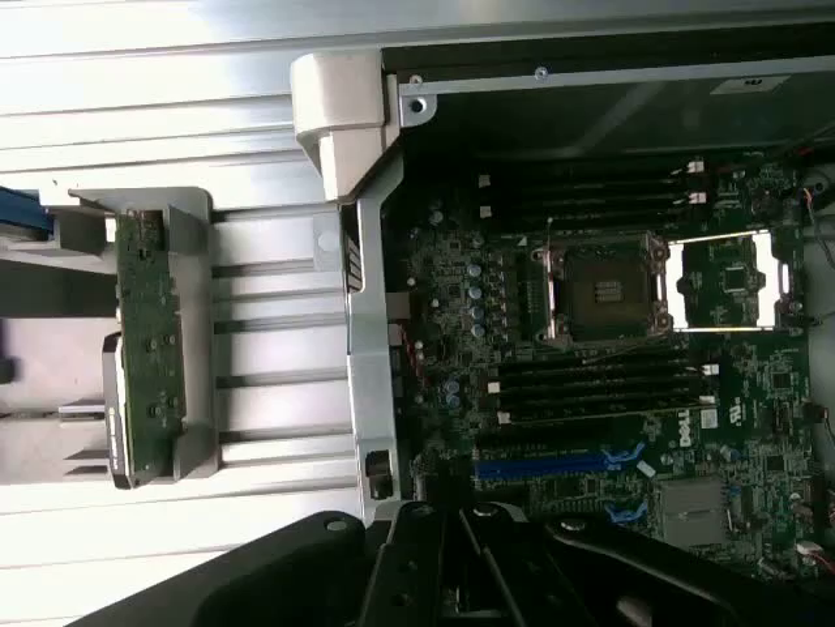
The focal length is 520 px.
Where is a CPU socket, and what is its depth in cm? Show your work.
Position in the image: (607, 286)
Edge pixels: (548, 295), (664, 285)
Size in the image = √((664 − 548)² + (295 − 285)²) = 116 px
True size ≈ 8.0 cm
Depth = focal length × true size / size in the image = 520 × 8.0 / 116 = 35.9 cm
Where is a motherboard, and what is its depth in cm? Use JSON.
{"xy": [598, 323], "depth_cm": 35.3}
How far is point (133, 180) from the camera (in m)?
0.366
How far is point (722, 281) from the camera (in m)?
0.357
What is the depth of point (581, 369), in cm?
35.3
